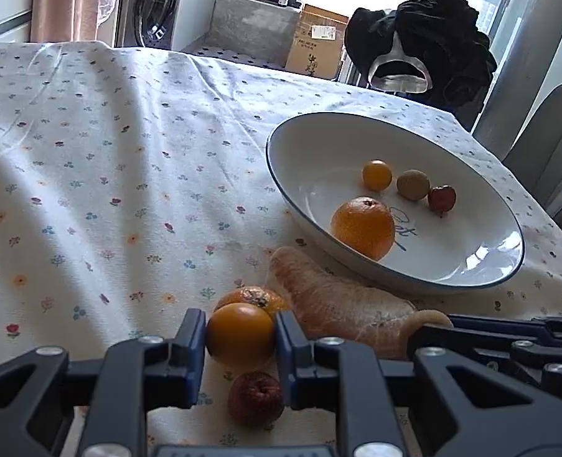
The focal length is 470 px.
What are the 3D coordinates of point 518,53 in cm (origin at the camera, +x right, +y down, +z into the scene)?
(71.8, -50.6, 117.5)

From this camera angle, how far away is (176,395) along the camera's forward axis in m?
0.099

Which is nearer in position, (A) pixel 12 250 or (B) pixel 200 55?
(A) pixel 12 250

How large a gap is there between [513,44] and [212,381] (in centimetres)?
137.3

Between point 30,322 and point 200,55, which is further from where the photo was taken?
point 200,55

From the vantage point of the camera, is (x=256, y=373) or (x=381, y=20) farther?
(x=381, y=20)

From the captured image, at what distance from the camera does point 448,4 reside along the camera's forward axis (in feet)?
3.828

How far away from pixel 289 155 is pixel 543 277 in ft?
0.775

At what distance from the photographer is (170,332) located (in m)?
0.221

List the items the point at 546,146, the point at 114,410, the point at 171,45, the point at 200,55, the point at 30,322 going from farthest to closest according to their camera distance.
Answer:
the point at 200,55 → the point at 171,45 → the point at 546,146 → the point at 30,322 → the point at 114,410

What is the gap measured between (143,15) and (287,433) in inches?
71.84

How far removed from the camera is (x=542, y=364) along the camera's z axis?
0.421 ft

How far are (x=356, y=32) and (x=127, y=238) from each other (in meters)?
1.142

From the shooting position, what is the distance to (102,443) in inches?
2.39

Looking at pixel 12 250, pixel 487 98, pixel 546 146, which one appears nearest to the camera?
pixel 12 250

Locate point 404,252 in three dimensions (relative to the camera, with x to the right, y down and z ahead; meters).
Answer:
(0.089, 0.017, 0.323)

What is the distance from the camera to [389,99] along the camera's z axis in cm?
59.2

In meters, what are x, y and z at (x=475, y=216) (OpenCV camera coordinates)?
(0.163, -0.008, 0.364)

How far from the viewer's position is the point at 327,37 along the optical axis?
2358 mm

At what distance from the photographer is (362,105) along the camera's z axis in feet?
1.777

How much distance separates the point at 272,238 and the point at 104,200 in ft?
0.373

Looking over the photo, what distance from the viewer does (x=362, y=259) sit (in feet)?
0.822

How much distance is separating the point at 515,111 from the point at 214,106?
115.6 cm
